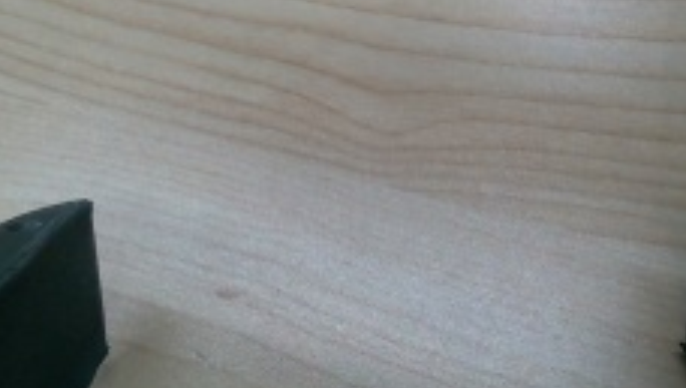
Q: Tell me which of the spot at (13, 329) and the spot at (353, 320) sits nearer to the lens.
A: The closer one is the spot at (13, 329).
Q: Report the depth value at the spot at (130, 58).
A: Somewhere near 12.8 centimeters.
Q: Range to the spot at (368, 13)?
A: Approximately 13.0 centimeters.
Q: Which is more close to camera, the spot at (491, 19) or the spot at (522, 308)?
A: I'd say the spot at (522, 308).
Q: What's the z-distance of the spot at (374, 245) from the camera?
A: Close to 10.7 centimeters.
Q: Taking depth into account, what's the distance between the spot at (374, 245) and the spot at (368, 13)?
A: It comes to 5.0 centimeters.
